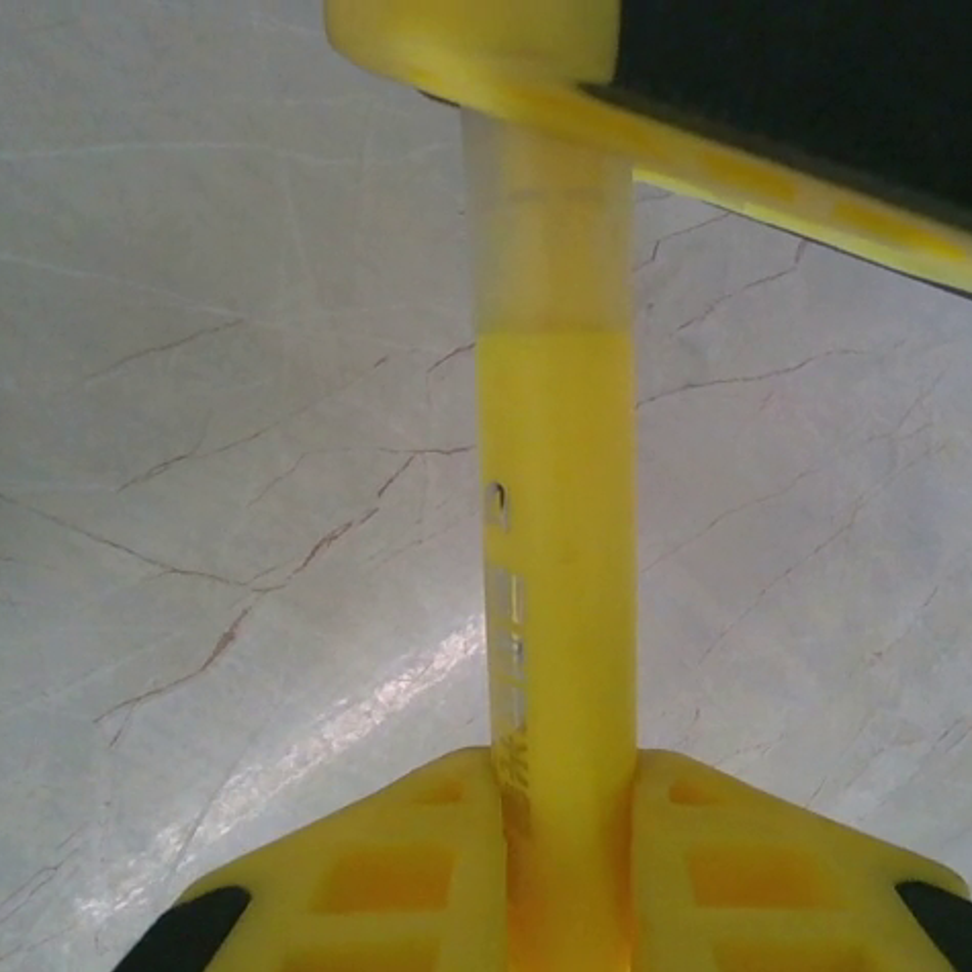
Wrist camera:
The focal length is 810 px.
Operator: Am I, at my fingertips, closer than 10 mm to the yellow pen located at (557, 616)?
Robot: No
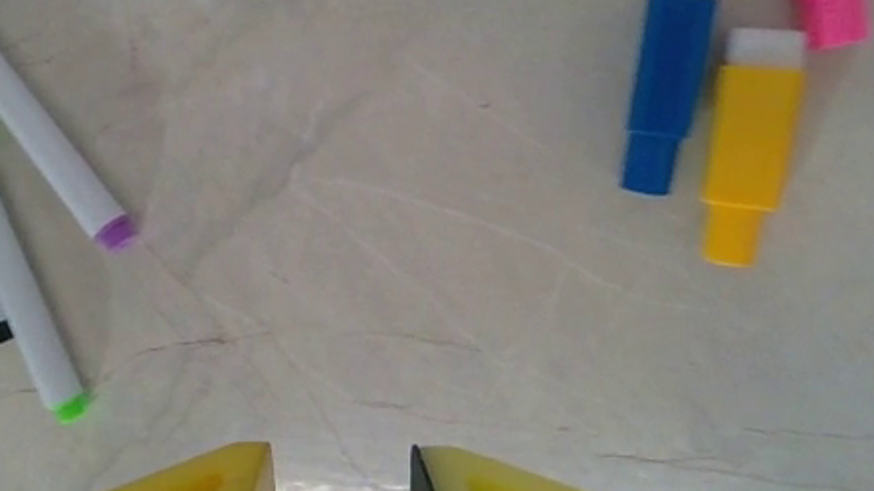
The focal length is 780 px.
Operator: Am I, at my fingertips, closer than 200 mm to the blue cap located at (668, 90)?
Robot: Yes
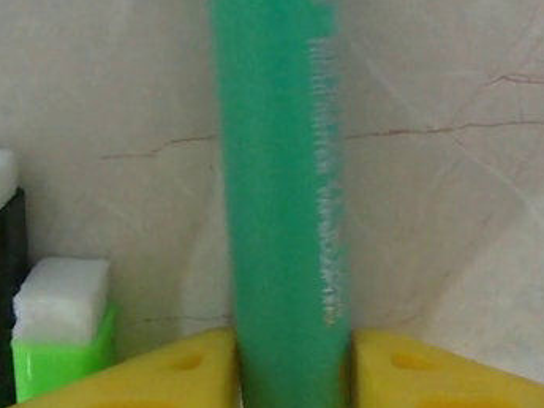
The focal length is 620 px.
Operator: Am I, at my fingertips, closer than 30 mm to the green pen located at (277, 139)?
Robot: No
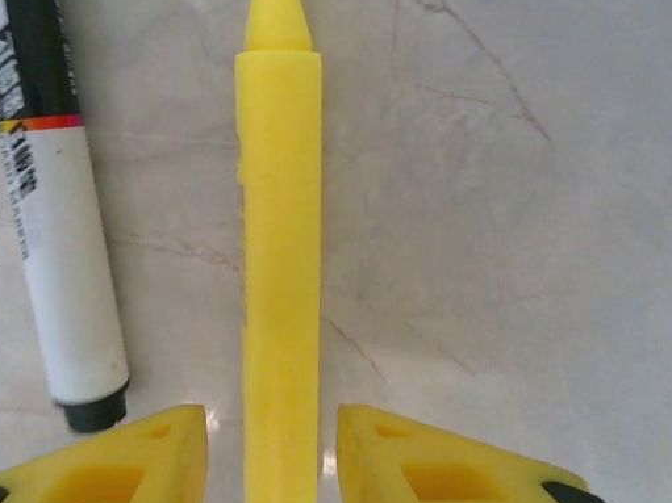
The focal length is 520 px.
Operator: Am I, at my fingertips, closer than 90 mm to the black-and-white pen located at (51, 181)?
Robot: Yes
